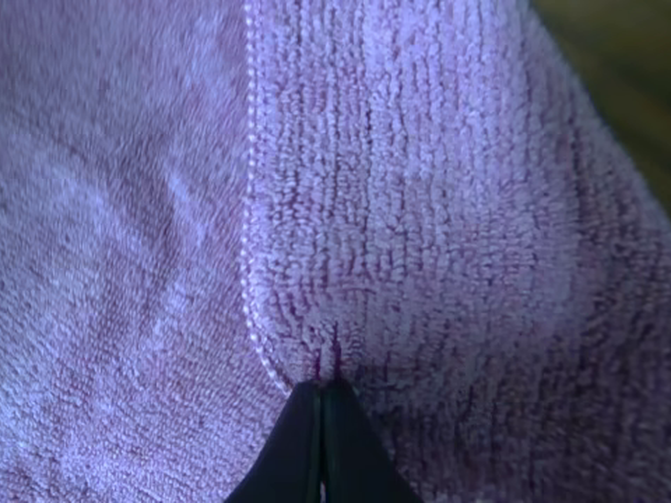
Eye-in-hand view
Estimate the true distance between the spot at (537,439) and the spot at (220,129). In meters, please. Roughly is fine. About 0.10 m
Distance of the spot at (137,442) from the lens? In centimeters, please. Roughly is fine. About 11 cm
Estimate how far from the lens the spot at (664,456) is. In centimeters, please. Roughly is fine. About 9 cm
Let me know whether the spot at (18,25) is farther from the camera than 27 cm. No
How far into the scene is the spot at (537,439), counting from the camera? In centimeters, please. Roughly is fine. About 10 cm
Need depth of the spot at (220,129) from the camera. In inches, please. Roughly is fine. About 4 in
